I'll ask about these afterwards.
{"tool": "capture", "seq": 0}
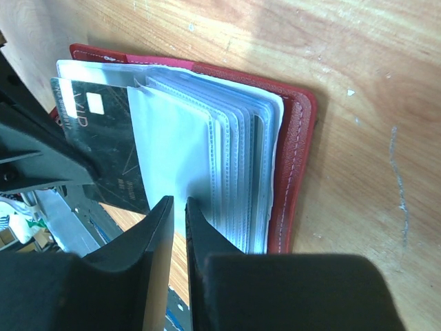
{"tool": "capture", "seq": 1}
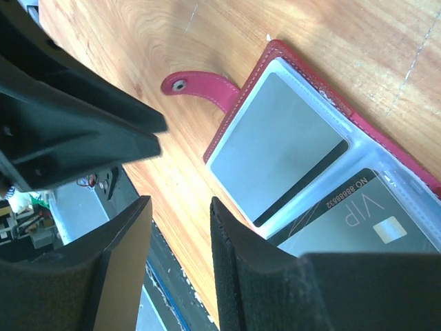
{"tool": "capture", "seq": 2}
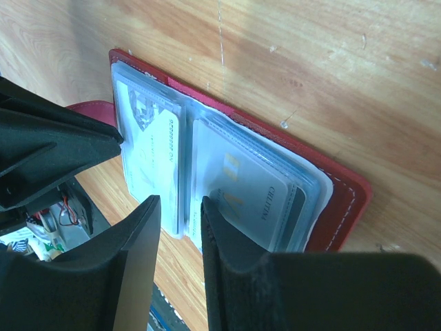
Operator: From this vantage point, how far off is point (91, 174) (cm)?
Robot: 32.3
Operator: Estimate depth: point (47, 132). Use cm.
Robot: 15.5
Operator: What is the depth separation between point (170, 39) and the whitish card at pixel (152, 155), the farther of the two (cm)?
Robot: 3.0
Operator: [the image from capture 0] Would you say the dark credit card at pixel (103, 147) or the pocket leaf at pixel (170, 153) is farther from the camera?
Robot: dark credit card
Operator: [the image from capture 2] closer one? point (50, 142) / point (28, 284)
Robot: point (28, 284)
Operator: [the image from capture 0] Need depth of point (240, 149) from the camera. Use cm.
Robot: 11.1
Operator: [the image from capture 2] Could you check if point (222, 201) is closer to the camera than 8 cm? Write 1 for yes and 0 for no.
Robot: 0
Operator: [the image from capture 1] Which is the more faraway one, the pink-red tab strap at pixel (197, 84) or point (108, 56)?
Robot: point (108, 56)
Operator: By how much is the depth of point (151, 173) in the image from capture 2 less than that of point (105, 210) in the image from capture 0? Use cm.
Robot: 16.4
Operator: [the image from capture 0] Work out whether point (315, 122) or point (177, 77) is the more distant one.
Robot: point (177, 77)
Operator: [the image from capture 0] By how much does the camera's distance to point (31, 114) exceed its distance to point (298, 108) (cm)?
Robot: 6.5
